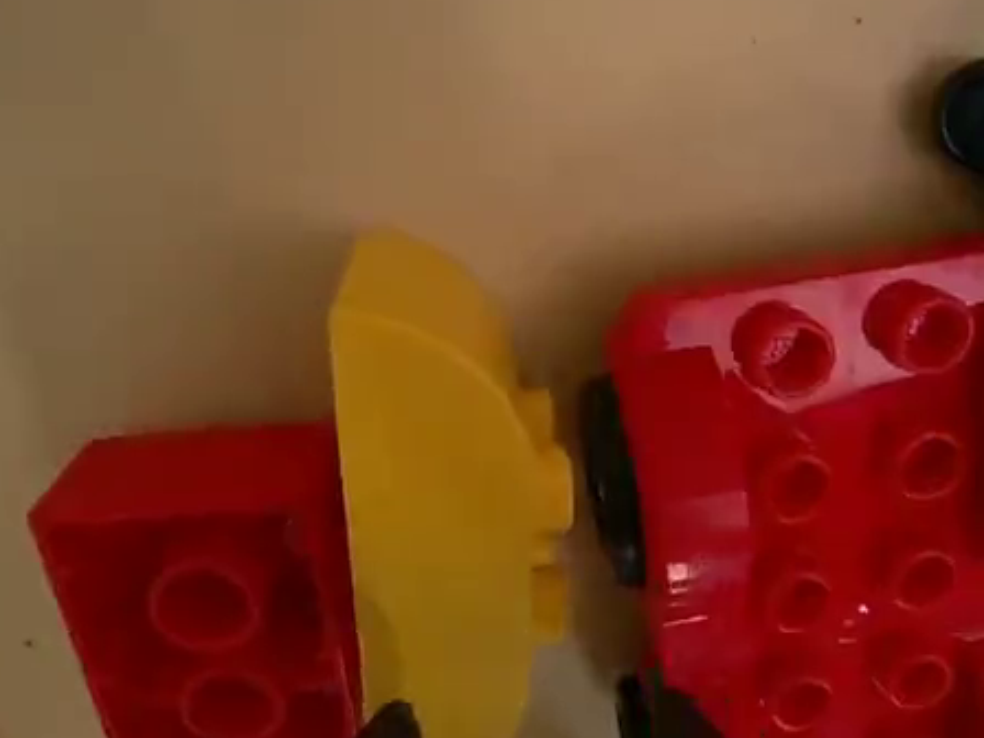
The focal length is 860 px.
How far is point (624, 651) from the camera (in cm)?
13.9
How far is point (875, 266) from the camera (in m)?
0.10
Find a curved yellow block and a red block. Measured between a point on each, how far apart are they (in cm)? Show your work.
Curved yellow block: pixel (440, 510), depth ≈ 9.1 cm
Red block: pixel (216, 662), depth ≈ 10.0 cm
Offset across the image ≈ 3.3 cm
Depth offset = 10.0 − 9.1 = 0.9 cm
Distance = √(offset across the image² + depth offset²) = √(3.3² + 0.9²) = 3.4 cm
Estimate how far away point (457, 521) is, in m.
0.09
